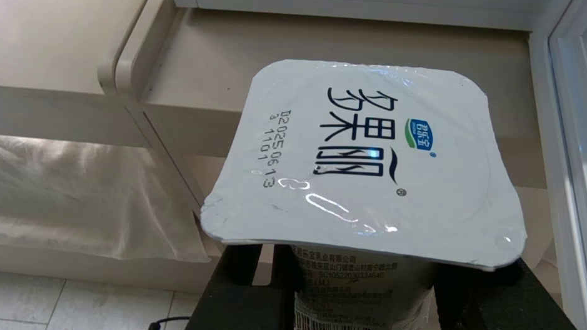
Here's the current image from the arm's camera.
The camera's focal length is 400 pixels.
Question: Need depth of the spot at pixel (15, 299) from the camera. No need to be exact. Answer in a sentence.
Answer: The spot at pixel (15, 299) sits 1.20 m from the camera.

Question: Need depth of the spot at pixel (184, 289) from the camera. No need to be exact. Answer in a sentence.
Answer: The spot at pixel (184, 289) sits 1.12 m from the camera.

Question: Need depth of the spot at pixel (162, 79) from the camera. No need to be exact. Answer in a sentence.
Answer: The spot at pixel (162, 79) sits 0.38 m from the camera.

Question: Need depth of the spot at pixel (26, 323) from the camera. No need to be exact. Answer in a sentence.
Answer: The spot at pixel (26, 323) sits 1.17 m from the camera.

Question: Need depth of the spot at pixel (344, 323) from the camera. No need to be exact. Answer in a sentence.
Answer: The spot at pixel (344, 323) sits 0.11 m from the camera.

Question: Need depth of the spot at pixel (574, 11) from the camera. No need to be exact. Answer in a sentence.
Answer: The spot at pixel (574, 11) sits 0.30 m from the camera.

